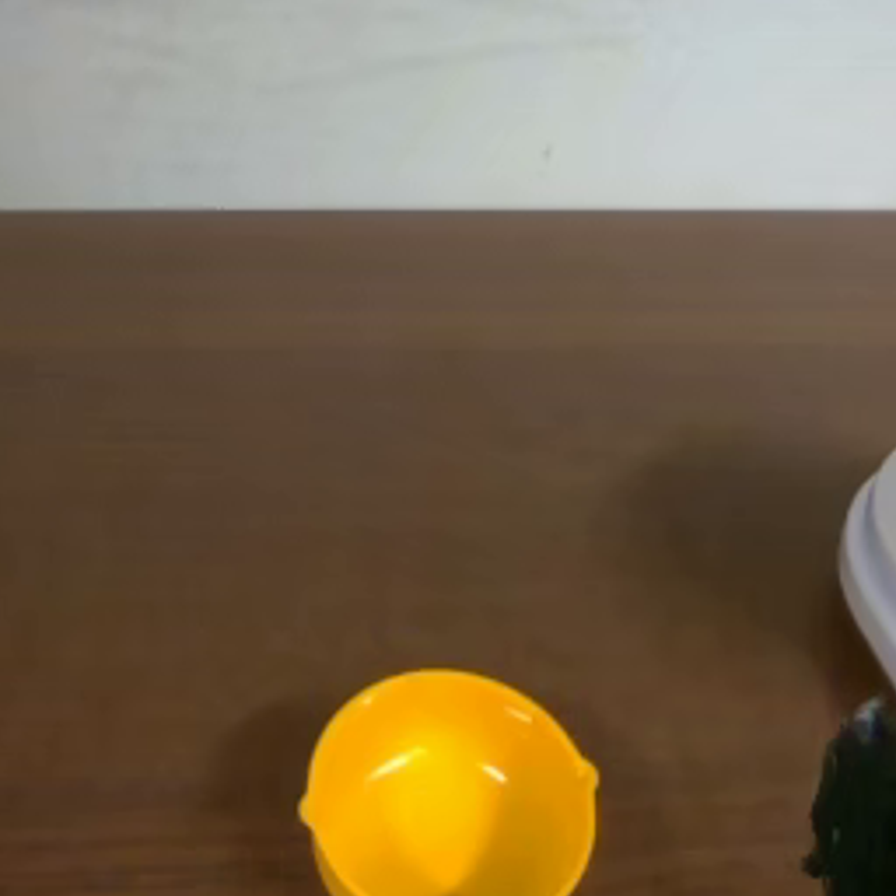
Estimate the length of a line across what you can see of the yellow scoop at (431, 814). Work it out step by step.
True size ≈ 6.3 cm
Edges: (312, 766), (578, 874)
Apparent size = √((578 − 312)² + (874 − 766)²) = 287 px
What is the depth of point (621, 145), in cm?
60.8
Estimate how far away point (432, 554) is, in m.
0.376
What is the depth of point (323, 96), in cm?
59.3
